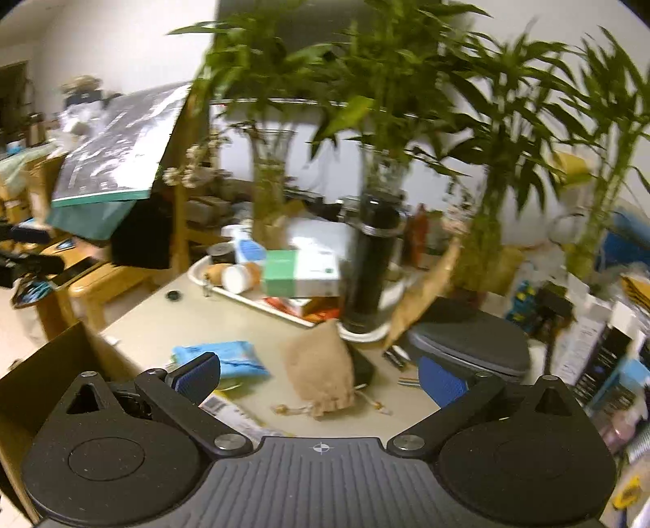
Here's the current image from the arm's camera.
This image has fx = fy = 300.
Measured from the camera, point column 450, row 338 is 16.6 inches away.
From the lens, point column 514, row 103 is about 15.7 inches away.
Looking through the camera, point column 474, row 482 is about 1.7 inches away.
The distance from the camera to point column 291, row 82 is 19.5 inches.
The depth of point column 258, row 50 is 18.7 inches.
